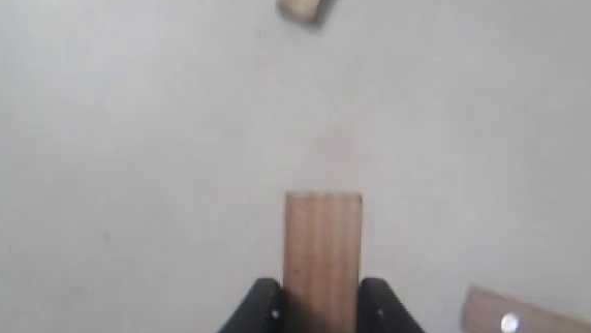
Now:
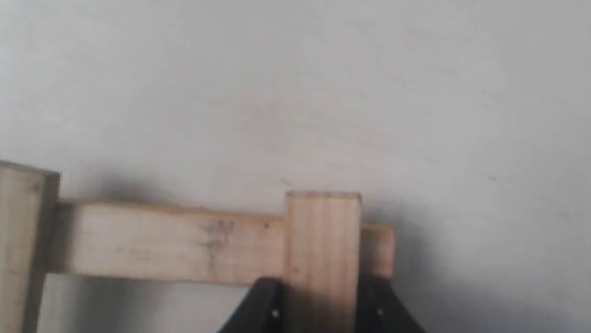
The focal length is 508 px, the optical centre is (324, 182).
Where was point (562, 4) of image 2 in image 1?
out of view
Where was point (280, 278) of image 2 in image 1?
moved
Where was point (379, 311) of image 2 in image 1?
on the gripper
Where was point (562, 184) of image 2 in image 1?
out of view
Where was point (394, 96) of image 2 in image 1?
out of view
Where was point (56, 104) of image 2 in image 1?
[578, 73]
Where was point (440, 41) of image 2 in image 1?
out of view
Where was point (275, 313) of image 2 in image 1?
on the gripper
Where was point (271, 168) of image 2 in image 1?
out of view
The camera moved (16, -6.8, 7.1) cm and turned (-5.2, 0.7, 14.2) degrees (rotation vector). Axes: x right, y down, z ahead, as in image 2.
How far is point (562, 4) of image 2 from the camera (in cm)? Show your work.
Same point in image 1: out of view, so can't triangulate
Depth by eye ≈ 13.6 cm
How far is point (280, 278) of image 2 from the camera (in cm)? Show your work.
Same point in image 1: it moved, so can't triangulate
Depth by eye ≈ 11.2 cm
